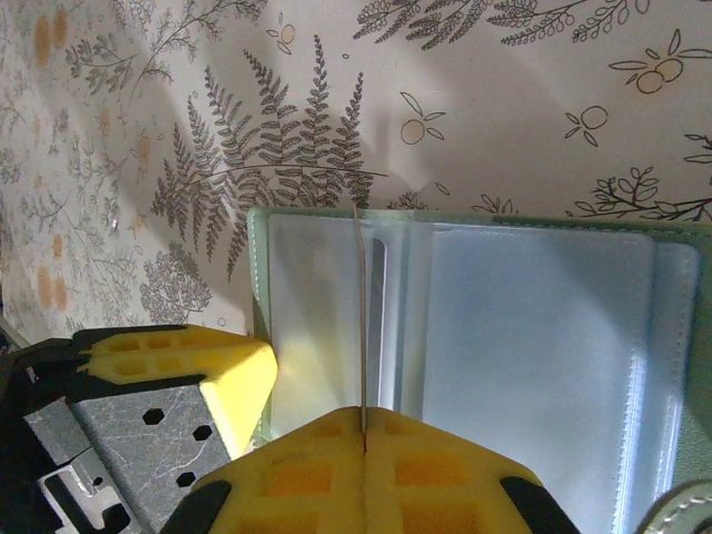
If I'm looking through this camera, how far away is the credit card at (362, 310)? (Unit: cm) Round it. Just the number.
14

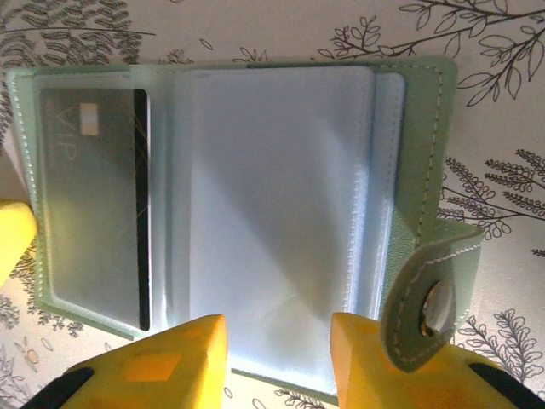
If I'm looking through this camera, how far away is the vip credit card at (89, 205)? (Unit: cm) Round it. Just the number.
12

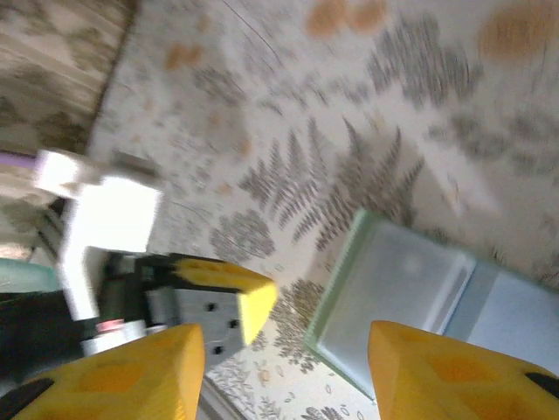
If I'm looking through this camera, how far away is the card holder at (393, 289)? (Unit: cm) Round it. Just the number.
21

